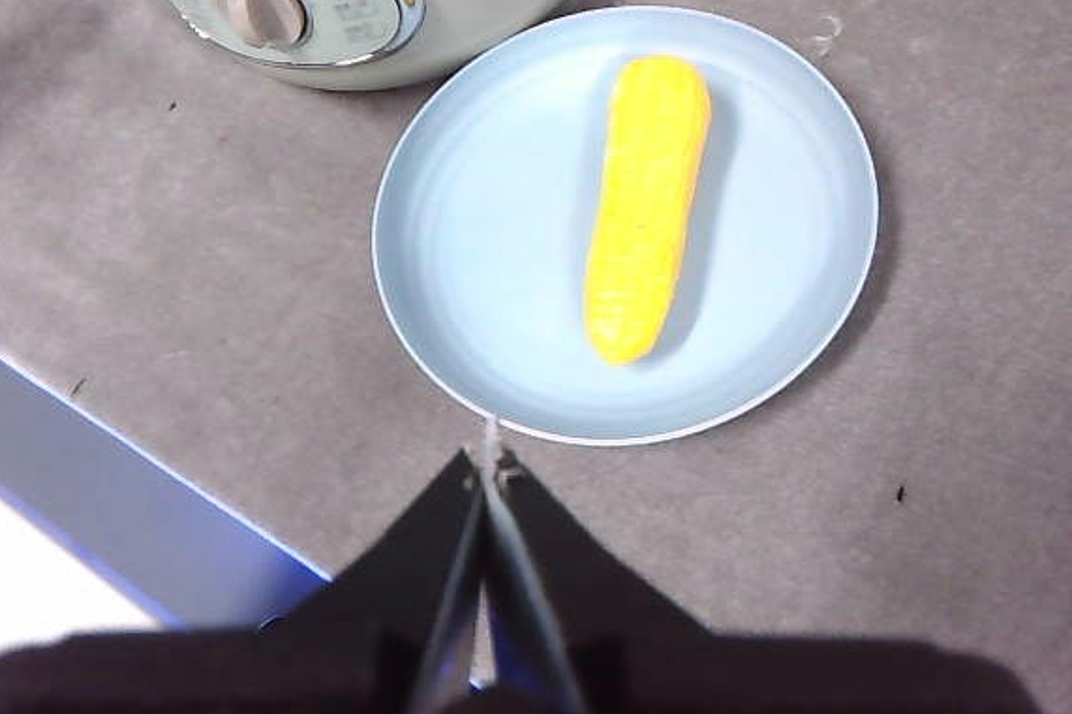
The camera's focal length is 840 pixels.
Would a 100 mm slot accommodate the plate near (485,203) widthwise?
No
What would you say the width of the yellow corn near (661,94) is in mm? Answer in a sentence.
I'd estimate 35 mm.
